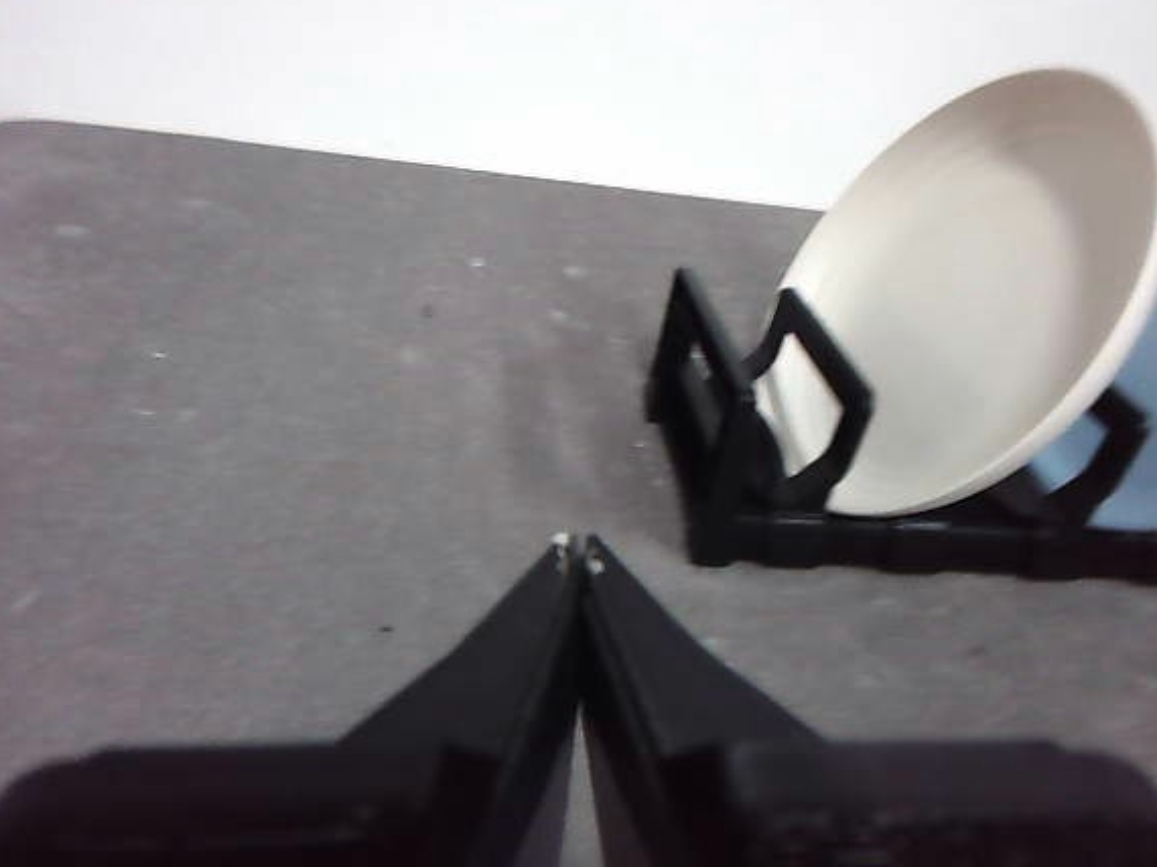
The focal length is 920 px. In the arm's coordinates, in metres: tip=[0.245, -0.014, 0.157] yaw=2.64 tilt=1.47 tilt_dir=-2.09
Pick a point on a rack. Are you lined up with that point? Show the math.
Rack: at (735, 429)
Going straight down, the gripper lands: below the picture
Gap right in the picture ~ 0.070 m
Gap up in the picture ~ 0.199 m
Picture right, in the arm's axes = (cos(yaw), sin(yaw)) = (cos(2.64), sin(2.64)) = (-0.877, 0.481)
Picture up, in the arm's axes = (-sin(yaw), cos(yaw)) = (-0.481, -0.877)
Move = gap right * picture right + gap up * picture up = 0.070 * (-0.877, 0.481) + 0.199 * (-0.481, -0.877) = (-0.157, -0.141) m
New position = tip + move = (0.245, -0.014) + (-0.157, -0.141) = (0.088, -0.155) m
Distance to move = sqrt((-0.157)**2 + (-0.141)**2) = 0.211 m
Lined up (within 0.02 m)? 0.211 >= 0.02, so no
